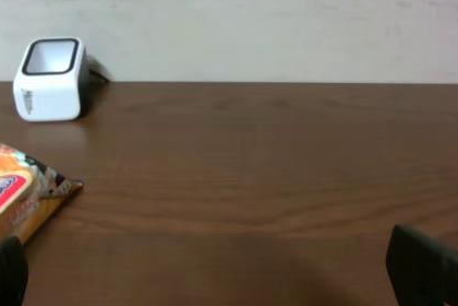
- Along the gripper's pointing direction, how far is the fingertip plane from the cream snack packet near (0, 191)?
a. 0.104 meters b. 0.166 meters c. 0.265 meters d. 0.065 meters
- b. 0.166 meters
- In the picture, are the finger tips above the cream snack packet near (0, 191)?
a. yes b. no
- b. no
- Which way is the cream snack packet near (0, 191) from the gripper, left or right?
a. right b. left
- b. left
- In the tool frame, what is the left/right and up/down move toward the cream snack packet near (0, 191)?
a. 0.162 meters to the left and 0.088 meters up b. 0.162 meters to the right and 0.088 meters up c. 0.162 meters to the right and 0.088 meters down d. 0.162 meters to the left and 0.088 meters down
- d. 0.162 meters to the left and 0.088 meters down
